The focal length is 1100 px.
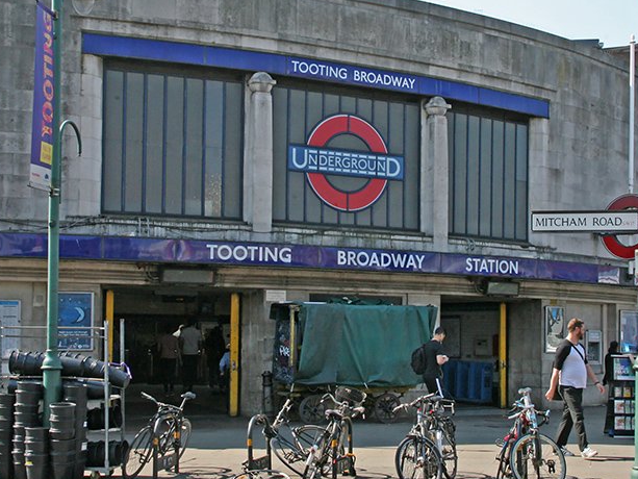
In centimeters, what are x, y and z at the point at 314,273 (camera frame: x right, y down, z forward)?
(-8, 67, 2191)

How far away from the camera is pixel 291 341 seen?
20.8 meters

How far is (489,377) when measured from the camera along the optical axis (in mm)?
25850

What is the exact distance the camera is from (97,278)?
20.4 meters

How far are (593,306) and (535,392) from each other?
296 cm

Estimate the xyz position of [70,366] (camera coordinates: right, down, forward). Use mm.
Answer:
(-2980, 1511, 13361)

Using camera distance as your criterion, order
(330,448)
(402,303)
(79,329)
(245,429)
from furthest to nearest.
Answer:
(402,303), (245,429), (79,329), (330,448)

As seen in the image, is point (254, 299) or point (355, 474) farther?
point (254, 299)

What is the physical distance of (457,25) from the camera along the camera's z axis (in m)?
23.6

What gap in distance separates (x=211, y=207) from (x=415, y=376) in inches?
202

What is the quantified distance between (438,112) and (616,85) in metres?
6.36

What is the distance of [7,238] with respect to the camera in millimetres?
19314

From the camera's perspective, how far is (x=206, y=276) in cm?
2073

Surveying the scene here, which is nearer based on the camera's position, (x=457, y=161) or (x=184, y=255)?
(x=184, y=255)

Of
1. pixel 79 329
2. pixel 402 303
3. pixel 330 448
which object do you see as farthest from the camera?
pixel 402 303

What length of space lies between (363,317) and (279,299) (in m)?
1.80

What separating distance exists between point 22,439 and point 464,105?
556 inches

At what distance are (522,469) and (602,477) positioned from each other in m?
1.74

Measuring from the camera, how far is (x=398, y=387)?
20957 mm

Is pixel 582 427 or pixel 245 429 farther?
pixel 245 429

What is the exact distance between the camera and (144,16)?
20.5 meters

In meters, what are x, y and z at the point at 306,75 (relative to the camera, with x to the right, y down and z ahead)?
(-0.25, -3.29, 21.87)

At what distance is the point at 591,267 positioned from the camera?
82.7ft
